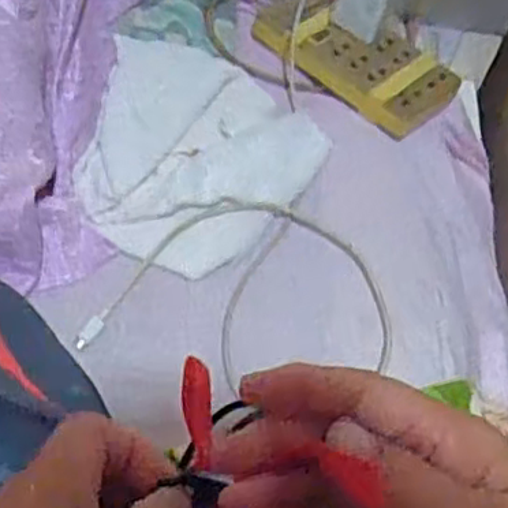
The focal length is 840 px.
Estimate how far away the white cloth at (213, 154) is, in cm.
67.4
